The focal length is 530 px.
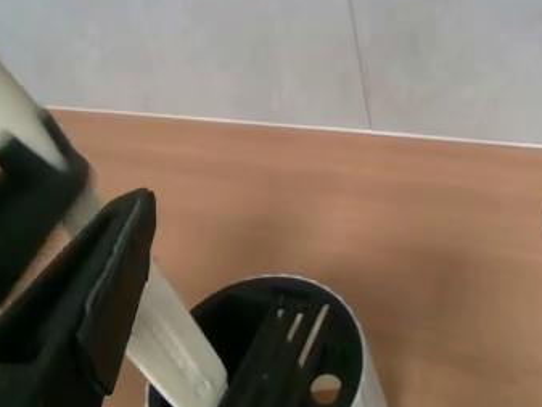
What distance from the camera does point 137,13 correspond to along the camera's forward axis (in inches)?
34.64

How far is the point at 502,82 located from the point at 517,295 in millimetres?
281

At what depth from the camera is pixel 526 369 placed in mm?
507

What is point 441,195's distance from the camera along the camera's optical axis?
28.50 inches

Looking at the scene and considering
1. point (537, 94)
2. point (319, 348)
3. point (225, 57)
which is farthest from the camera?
point (225, 57)

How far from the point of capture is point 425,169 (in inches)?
29.96

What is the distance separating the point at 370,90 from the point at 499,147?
20.4 centimetres

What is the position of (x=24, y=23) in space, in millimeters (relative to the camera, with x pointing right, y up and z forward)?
(-456, 336, 1027)

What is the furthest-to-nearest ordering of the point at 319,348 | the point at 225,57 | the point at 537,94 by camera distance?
the point at 225,57, the point at 537,94, the point at 319,348

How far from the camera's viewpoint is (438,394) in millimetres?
512

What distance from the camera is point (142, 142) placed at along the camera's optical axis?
40.15 inches

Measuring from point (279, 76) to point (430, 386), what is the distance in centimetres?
52.3

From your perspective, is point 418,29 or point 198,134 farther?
point 198,134

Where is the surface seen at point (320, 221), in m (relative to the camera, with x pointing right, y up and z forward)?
(0.073, -0.026, 0.755)

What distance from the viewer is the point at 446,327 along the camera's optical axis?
568 millimetres

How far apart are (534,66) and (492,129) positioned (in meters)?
0.110

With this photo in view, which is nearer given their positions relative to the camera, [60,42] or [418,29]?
[418,29]

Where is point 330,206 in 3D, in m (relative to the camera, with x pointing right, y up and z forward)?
(0.090, -0.005, 0.774)

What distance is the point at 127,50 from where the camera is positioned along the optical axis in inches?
37.44

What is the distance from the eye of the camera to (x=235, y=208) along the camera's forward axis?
0.829m

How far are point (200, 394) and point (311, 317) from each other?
89 mm

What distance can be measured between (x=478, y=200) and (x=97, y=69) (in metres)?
0.736

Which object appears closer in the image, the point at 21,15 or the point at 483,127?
the point at 483,127
